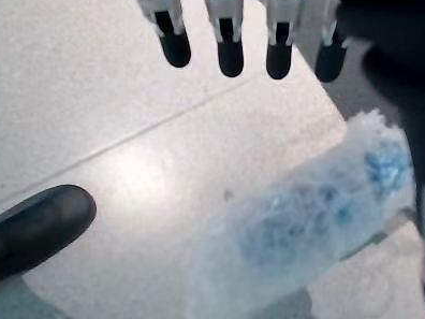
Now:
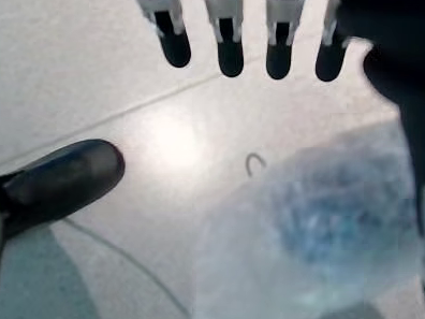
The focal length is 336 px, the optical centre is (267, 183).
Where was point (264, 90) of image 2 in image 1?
[226, 124]
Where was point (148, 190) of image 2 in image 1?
[120, 230]
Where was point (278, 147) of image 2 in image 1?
[242, 176]
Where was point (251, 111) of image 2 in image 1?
[215, 145]
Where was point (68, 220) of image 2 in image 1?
[40, 269]
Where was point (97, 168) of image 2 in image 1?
[68, 212]
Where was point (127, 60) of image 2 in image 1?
[91, 107]
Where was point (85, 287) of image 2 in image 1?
out of view
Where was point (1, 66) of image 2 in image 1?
out of view
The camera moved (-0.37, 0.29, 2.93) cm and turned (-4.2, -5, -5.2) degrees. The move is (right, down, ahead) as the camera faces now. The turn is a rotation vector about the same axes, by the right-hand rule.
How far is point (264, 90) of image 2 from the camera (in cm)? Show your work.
In image 1: (226, 124)
Lens distortion: small
Corrected for the turn = (226, 124) rotated by (4.2, 5, 5.2) degrees = (262, 96)
Disparity in y = 96 - 90 = 6 px, too small to triangulate
Estimated depth ≈ 46.1 cm
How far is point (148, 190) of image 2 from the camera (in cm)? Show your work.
In image 1: (120, 230)
Lens distortion: small
Corrected for the turn = (120, 230) rotated by (4.2, 5, 5.2) degrees = (152, 192)
Disparity in x = 152 - 148 = 4 px, too small to triangulate
Estimated depth ≈ 42.0 cm
